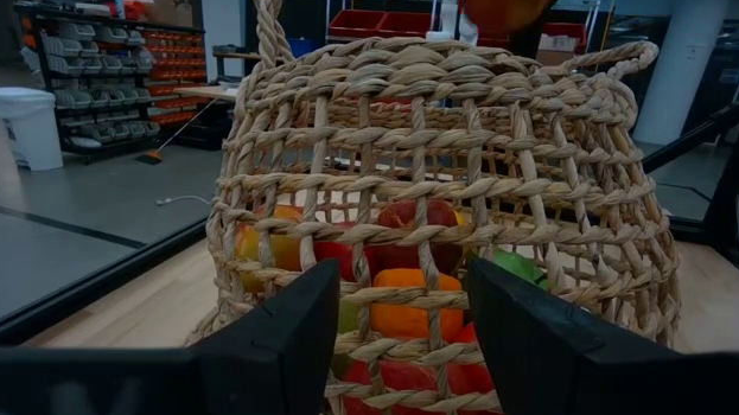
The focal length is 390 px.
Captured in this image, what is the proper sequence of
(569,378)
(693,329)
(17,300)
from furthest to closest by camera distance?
(17,300) → (693,329) → (569,378)

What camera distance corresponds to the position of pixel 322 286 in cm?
8.5

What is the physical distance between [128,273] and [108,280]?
0.02 m

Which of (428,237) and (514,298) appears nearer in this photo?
(514,298)

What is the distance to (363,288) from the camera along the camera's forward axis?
0.14 metres

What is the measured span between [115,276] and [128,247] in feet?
7.05

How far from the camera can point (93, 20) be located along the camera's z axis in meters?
3.49

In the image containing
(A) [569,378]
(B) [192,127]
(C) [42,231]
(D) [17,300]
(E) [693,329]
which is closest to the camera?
(A) [569,378]

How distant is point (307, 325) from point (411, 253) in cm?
8.6

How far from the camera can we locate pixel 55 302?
35.6cm

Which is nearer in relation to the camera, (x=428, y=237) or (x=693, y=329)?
(x=428, y=237)

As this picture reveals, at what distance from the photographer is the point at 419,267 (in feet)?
0.51

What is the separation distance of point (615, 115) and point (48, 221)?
3.16m

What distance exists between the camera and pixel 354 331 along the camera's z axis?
0.15 m

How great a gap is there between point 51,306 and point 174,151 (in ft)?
14.08

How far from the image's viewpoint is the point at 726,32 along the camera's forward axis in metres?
4.16

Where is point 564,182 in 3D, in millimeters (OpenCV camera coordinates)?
(83, -11, 161)

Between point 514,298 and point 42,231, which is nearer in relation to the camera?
point 514,298

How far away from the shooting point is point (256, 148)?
195 millimetres

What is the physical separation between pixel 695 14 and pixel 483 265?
18.812 feet

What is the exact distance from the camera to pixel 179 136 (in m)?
4.32

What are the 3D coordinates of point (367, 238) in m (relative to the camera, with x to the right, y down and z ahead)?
(-0.001, 0.012, 0.146)

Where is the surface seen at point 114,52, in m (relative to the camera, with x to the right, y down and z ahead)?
(-2.513, -1.526, 3.806)
